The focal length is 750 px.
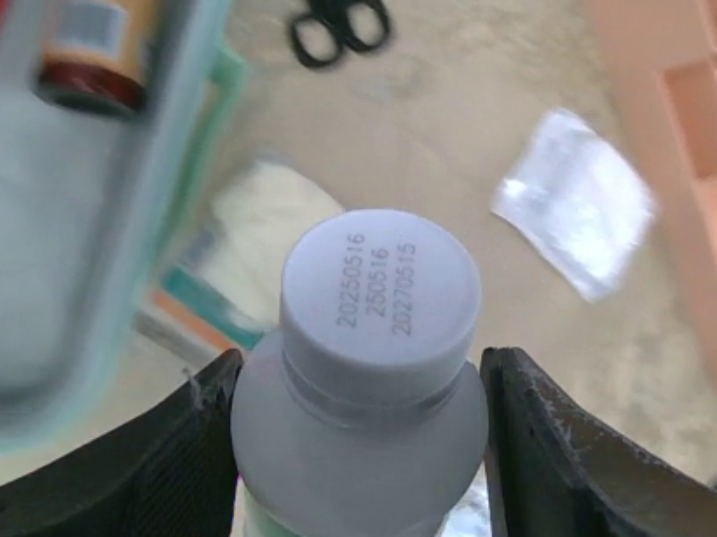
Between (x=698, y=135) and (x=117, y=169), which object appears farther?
(x=698, y=135)

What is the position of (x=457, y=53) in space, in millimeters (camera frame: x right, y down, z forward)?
(60, -130, 445)

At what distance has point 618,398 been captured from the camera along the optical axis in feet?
1.63

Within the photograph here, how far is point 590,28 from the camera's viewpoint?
49.3cm

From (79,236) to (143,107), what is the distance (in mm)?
65

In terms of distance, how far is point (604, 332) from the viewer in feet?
1.62

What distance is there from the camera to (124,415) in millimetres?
360

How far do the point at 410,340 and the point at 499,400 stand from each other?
3.9 cm

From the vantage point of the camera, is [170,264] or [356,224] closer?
[356,224]

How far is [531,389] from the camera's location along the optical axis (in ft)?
0.39

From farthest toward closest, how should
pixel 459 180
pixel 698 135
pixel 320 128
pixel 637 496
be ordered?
1. pixel 698 135
2. pixel 459 180
3. pixel 320 128
4. pixel 637 496

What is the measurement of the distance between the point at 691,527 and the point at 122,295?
9.54 inches

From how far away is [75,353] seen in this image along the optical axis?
30.0 centimetres

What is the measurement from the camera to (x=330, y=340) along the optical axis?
0.333ft

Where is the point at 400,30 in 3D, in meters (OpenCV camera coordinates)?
(0.024, -0.137, 0.427)

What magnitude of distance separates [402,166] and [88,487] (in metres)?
0.35

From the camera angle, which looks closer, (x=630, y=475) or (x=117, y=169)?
(x=630, y=475)

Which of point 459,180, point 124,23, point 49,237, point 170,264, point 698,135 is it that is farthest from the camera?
point 698,135

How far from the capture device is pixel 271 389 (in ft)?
0.40

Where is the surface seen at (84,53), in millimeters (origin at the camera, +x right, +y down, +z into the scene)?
(-109, -86, 305)

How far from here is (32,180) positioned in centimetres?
33.4

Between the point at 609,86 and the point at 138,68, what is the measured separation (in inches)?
12.72

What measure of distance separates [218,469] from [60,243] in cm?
24.5
